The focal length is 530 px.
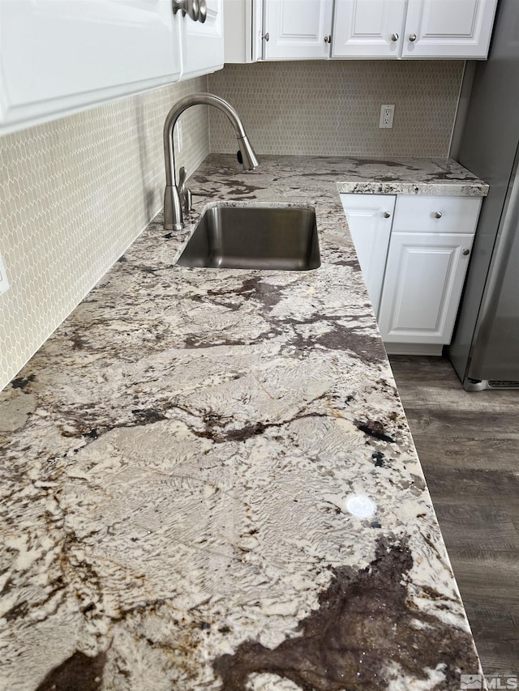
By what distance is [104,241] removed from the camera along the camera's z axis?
129 centimetres

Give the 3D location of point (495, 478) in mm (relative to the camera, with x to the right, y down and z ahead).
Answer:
(853, 482, 1938)

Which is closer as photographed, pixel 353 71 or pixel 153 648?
pixel 153 648

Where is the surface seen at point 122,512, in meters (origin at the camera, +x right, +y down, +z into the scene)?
(-0.16, 0.20, 0.63)

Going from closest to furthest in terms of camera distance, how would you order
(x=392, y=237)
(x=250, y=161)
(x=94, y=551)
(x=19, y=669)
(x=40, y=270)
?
(x=19, y=669) < (x=94, y=551) < (x=40, y=270) < (x=250, y=161) < (x=392, y=237)

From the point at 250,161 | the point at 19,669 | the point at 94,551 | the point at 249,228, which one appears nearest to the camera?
the point at 19,669

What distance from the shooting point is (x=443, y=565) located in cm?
58

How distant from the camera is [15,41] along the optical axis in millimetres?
367

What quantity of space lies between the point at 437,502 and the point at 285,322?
3.54 ft

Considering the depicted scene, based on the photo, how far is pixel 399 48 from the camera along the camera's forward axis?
7.41 ft

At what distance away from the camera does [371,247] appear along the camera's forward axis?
96.2 inches

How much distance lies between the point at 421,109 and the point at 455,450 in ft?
5.51

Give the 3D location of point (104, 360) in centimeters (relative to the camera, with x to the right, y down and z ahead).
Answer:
(-28, 3, 95)

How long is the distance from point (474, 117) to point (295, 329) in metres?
1.92

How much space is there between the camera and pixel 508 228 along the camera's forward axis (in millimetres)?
2113

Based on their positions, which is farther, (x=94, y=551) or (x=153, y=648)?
(x=94, y=551)

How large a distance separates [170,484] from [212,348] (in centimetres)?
37

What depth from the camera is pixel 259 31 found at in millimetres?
2184

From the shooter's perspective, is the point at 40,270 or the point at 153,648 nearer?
the point at 153,648

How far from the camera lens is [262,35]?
7.28 ft

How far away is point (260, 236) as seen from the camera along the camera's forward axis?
1.96 m

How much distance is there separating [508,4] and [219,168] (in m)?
1.34

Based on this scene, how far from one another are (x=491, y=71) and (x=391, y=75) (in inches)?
20.1
